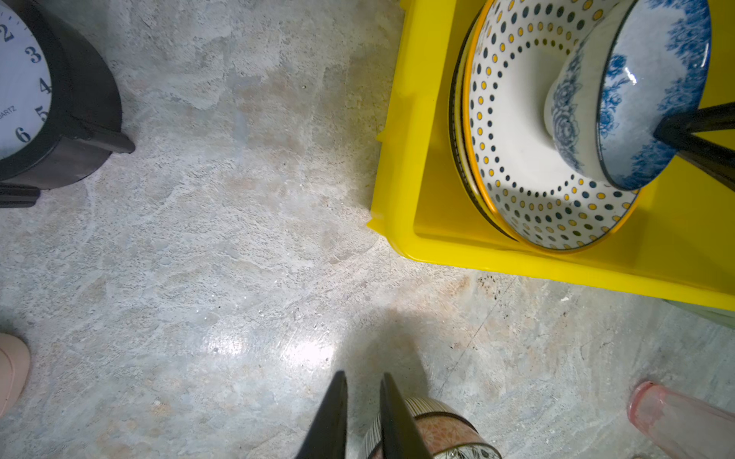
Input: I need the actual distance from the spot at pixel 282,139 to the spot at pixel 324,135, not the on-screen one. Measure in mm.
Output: About 33 mm apart.
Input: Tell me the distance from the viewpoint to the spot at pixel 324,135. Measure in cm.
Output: About 21.0 cm.
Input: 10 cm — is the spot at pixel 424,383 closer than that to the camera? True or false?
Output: False
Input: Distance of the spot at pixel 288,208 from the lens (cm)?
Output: That's 21.0 cm.
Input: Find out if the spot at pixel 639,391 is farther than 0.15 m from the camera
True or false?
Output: True
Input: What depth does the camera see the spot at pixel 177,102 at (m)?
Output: Its depth is about 0.183 m.
